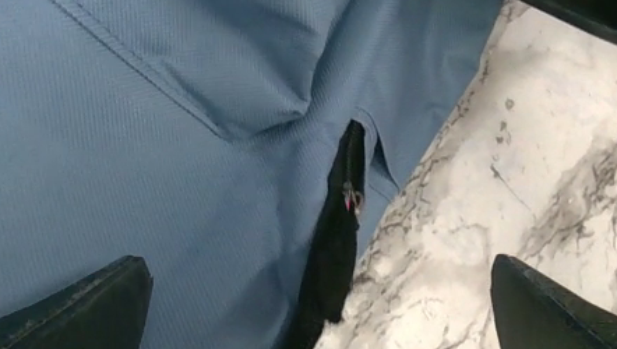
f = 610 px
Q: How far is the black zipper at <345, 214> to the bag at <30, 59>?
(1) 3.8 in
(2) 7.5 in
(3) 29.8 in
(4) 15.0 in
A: (1) 3.8 in
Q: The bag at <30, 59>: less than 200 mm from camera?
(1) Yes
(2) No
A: (1) Yes
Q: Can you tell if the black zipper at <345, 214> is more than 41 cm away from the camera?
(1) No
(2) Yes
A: (1) No
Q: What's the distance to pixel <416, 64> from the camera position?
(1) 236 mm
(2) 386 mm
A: (1) 236 mm
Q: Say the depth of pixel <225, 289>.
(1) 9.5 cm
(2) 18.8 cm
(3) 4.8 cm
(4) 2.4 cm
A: (2) 18.8 cm
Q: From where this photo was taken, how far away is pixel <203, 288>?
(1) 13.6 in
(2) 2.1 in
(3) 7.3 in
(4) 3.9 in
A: (3) 7.3 in
